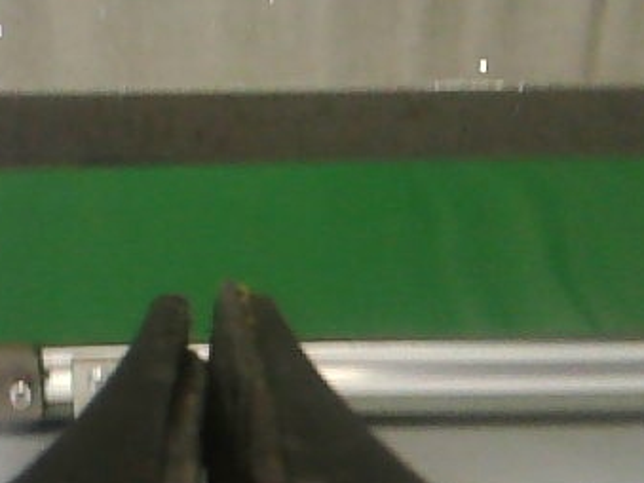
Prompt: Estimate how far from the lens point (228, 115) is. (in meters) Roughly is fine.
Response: Approx. 0.50 m

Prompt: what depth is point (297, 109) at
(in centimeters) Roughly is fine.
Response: Approx. 51 cm

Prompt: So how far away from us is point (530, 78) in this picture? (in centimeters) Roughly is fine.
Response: Approx. 53 cm

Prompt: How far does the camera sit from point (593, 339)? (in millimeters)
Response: Approx. 354 mm

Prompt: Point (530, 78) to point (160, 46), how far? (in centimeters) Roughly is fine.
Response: Approx. 22 cm

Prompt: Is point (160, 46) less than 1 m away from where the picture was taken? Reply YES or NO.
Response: YES

